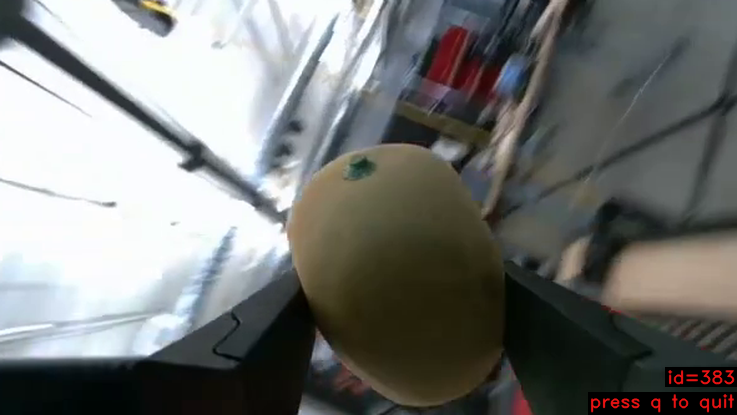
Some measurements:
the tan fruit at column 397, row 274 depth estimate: 0.08 m.
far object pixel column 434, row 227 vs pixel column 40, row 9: Pixel column 40, row 9.
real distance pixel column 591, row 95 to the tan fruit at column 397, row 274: 4.33 m.
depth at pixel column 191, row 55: 2.95 m.
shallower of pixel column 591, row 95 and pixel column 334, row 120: Pixel column 591, row 95.
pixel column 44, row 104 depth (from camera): 1.98 m.
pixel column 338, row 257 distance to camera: 0.08 m.
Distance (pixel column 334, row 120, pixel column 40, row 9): 4.11 m.
